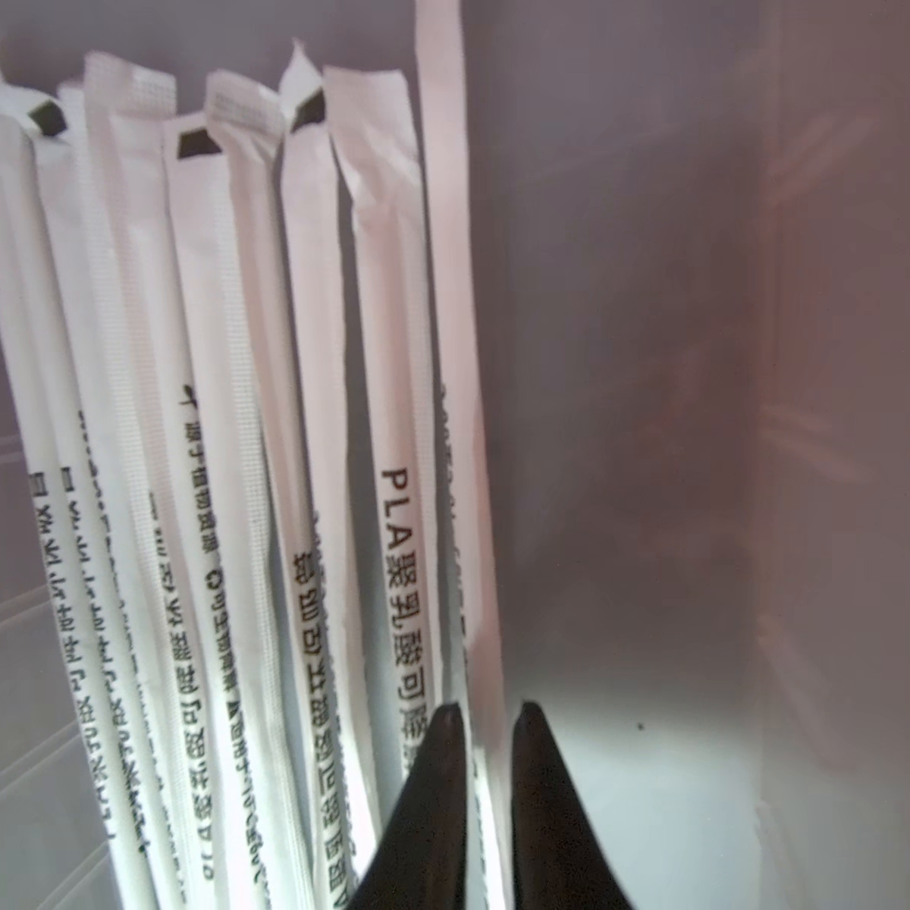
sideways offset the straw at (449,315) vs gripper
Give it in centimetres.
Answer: Left by 0.7cm.
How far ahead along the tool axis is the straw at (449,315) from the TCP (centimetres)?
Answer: 3.4cm.
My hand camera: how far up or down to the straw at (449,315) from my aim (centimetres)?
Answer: Up by 6.6cm.
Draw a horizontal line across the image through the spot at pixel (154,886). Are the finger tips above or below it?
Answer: Above.
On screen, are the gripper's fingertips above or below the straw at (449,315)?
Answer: Below.
